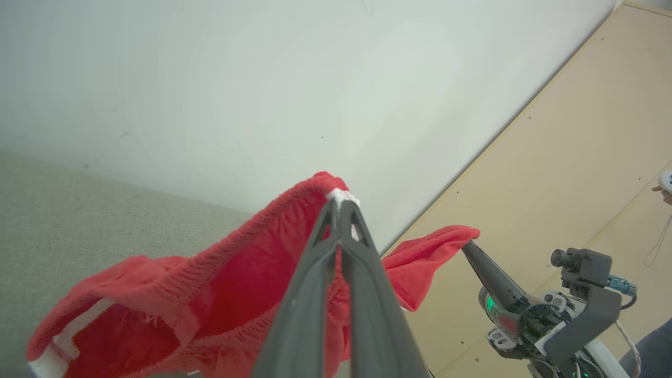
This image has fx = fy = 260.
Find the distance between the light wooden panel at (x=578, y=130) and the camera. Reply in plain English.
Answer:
The depth is 31.6 in.
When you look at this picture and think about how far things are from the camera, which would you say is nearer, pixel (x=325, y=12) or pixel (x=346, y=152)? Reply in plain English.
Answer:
Pixel (x=325, y=12) sits closer.
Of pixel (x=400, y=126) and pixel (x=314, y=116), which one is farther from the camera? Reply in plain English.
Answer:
The more distant is pixel (x=400, y=126).
